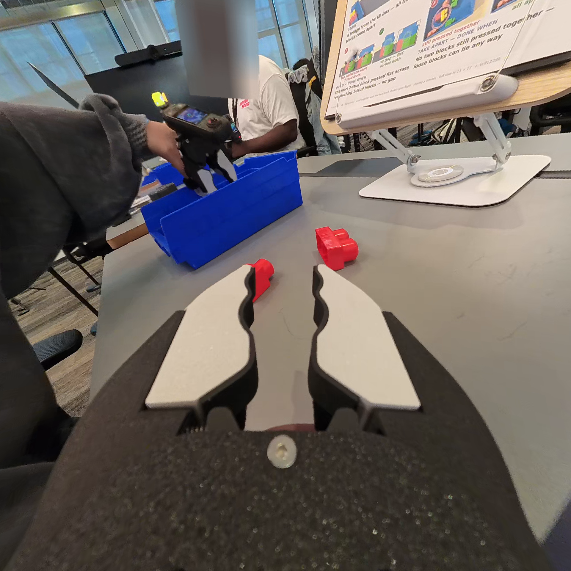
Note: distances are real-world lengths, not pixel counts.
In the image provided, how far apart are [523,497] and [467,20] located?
390 millimetres

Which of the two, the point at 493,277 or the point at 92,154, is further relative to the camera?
the point at 92,154

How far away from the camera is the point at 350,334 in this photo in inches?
3.26

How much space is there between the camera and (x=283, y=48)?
478.2 cm

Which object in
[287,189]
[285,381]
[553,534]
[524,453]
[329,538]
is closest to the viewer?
[329,538]

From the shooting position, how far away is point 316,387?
0.073 metres

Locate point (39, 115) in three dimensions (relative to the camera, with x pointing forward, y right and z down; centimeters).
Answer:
(33.4, -34.2, -23.7)

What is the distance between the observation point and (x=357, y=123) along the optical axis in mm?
349

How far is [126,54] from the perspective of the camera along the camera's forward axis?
9.103 ft

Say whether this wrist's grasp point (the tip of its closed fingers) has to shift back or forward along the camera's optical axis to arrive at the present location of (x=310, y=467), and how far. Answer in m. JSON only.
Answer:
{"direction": "back", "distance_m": 0.097}

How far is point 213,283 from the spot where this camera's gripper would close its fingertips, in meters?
0.249

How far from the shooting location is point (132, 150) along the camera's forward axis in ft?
1.380

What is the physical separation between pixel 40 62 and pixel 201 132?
5.204 metres

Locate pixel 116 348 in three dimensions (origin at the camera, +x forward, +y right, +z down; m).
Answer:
(0.312, -0.219, 0.082)

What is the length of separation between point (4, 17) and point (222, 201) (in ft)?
16.842

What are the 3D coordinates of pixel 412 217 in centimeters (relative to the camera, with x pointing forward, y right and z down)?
(33.5, 17.7, -9.5)

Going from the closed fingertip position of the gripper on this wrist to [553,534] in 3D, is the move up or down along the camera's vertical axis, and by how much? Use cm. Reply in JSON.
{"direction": "down", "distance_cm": 11.4}

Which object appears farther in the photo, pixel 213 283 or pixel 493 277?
pixel 213 283

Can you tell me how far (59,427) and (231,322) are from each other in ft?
1.206

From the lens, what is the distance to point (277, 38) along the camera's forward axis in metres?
4.660

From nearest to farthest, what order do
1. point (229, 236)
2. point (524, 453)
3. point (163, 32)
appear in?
point (524, 453) < point (229, 236) < point (163, 32)

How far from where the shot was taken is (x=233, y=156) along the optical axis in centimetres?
124.8

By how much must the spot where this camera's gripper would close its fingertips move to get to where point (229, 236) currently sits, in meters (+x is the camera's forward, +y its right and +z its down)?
(0.293, -0.102, -0.080)

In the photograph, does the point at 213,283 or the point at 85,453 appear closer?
the point at 85,453

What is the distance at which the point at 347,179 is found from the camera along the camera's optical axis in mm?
551

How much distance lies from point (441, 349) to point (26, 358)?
1.365 feet

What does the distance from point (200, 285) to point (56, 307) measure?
3155mm
